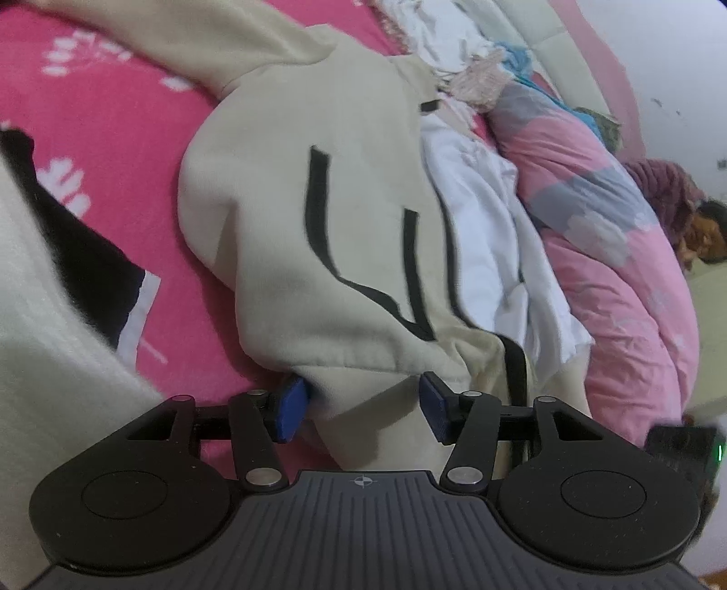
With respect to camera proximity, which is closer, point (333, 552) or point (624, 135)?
point (333, 552)

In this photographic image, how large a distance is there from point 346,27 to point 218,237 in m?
0.43

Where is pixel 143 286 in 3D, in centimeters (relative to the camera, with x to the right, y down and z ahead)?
(-10.5, -0.4, 13.9)

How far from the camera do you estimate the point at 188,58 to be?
0.529 feet

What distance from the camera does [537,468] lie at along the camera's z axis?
6.1 cm

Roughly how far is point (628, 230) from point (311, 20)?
0.58 meters

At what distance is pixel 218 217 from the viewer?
15.0 centimetres

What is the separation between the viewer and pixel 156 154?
0.15m

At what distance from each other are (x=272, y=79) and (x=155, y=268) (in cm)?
14.6

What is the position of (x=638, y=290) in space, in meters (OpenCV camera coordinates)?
(0.464, -0.008, 0.438)

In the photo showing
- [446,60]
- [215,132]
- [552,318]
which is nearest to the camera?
[215,132]

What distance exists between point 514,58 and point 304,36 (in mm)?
1092

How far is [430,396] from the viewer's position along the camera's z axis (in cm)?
12.3

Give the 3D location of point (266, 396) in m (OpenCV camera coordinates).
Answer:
(-0.031, 0.032, 0.102)

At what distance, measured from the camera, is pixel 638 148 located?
113.6cm

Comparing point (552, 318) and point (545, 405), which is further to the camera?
point (552, 318)

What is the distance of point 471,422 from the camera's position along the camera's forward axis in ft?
0.27

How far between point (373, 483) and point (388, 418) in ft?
0.29

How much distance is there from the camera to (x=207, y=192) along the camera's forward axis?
15.0 cm

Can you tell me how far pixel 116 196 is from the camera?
134 millimetres

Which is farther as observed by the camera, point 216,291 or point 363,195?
point 363,195

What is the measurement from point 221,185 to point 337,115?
130mm

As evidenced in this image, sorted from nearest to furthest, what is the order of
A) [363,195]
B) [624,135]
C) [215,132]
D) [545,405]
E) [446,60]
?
[545,405]
[215,132]
[363,195]
[446,60]
[624,135]
